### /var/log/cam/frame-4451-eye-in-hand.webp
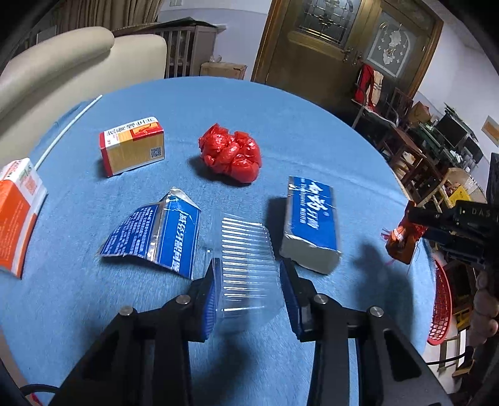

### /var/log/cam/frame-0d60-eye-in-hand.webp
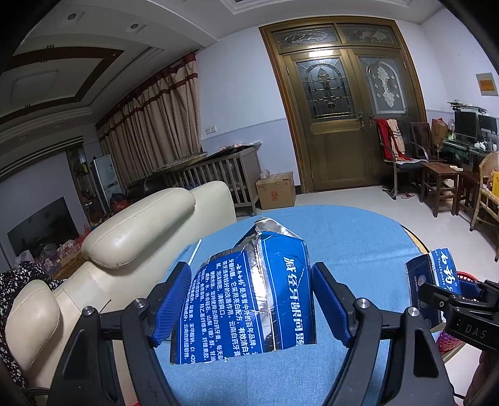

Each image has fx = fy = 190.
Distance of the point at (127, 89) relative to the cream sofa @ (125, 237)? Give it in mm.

4018 mm

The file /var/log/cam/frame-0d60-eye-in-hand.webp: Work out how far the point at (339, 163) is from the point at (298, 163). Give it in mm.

610 mm

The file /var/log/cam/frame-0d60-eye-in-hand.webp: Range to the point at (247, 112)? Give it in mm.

2527 mm

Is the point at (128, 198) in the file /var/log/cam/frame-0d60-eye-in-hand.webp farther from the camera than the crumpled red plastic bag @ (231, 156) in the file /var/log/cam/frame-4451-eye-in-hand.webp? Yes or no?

yes

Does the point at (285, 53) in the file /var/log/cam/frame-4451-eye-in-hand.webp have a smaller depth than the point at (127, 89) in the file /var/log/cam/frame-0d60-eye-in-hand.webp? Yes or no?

yes

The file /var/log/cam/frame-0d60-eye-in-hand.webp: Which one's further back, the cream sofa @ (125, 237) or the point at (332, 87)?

the point at (332, 87)

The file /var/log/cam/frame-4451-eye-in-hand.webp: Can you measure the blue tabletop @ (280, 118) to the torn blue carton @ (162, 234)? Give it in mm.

340 mm

